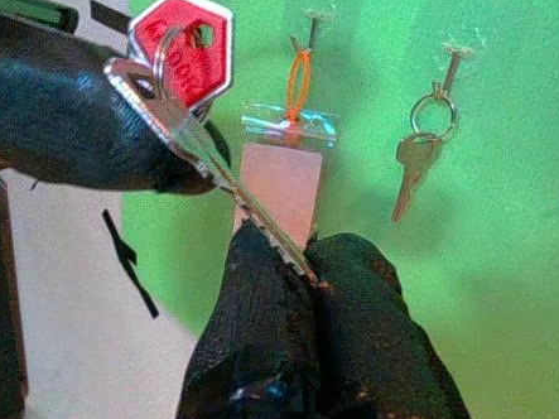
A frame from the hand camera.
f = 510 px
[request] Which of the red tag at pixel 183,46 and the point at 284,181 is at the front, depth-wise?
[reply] The red tag at pixel 183,46 sits closer.
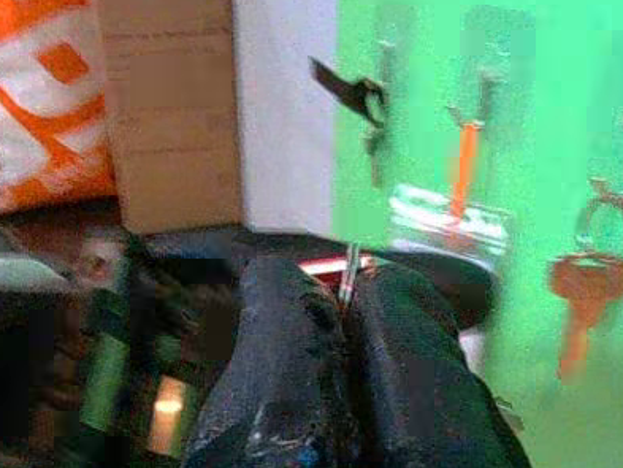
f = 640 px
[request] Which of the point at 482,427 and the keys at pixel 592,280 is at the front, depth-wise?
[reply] The point at 482,427 sits closer.
